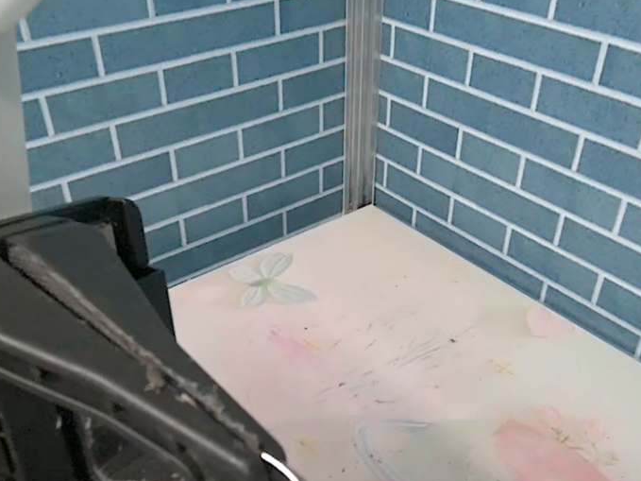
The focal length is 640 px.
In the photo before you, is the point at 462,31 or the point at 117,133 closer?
the point at 117,133

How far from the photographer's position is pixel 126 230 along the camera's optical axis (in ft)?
0.588

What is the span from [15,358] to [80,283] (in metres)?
0.020

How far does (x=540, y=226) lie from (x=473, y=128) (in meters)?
0.133

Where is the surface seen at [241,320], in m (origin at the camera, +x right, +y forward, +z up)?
(-0.086, 0.692, -0.087)

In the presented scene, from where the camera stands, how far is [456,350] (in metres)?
0.651

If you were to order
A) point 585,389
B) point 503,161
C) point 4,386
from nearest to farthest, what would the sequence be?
point 4,386
point 585,389
point 503,161

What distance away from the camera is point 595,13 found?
62.6 centimetres

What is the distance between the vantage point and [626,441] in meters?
0.548

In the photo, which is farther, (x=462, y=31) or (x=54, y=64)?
(x=462, y=31)

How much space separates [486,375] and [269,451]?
1.818 feet

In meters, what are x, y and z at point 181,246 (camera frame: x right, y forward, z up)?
(-0.173, 0.811, -0.014)

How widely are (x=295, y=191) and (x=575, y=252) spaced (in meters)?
0.376

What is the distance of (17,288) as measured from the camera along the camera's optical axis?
11.8 cm

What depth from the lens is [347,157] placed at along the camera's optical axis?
3.037 feet

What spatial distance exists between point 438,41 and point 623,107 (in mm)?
238

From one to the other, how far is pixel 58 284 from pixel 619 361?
0.635 metres

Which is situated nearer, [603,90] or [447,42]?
[603,90]

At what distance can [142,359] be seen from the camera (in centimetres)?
11.5

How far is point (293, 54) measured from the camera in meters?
0.822

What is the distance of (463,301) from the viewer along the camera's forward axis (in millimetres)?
723

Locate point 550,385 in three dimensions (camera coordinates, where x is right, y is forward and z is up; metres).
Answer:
(0.224, 0.608, -0.134)

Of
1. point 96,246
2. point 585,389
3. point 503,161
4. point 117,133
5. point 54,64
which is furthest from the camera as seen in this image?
point 503,161
